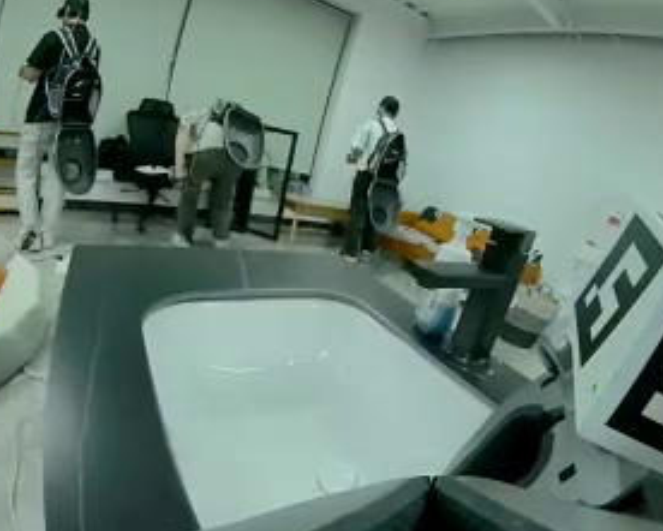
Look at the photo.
- what is distance of pixel column 404, row 272 to the camera
Use m. Leave out the unit.
= 3.62
- How far does the camera sit from pixel column 457, row 166? Use m. Leave out the unit.
= 3.96
- Give me the depth of pixel column 608, row 491. Use m. Leave out the unit.
= 0.09
- Could you tell me how far apart pixel column 210, row 253 and pixel column 608, row 491 really are? Use m. Leave out the unit.
= 0.63
